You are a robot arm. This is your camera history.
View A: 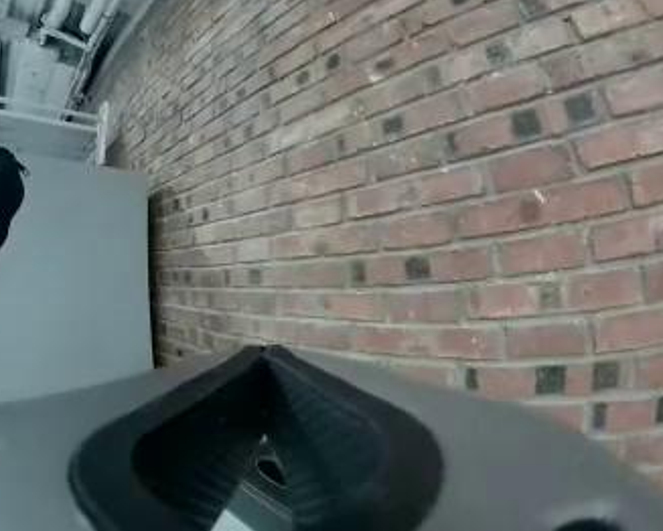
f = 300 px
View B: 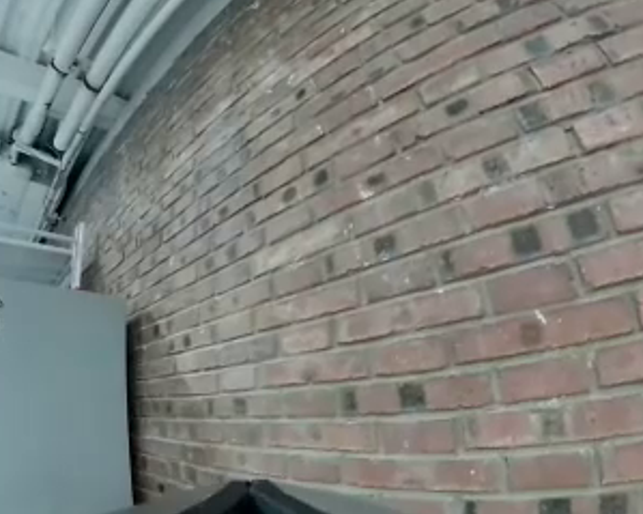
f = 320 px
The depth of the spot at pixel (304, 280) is 0.609 m.
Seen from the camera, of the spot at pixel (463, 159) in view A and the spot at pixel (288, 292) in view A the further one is the spot at pixel (288, 292) in view A.
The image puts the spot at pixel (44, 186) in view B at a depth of 1.674 m.
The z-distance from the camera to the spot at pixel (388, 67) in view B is 0.618 m.
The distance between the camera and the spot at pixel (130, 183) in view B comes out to 1.224 m.
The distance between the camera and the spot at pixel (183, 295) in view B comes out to 0.820 m.
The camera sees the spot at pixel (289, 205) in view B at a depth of 0.675 m.
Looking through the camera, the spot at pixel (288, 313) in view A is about 0.642 m away.
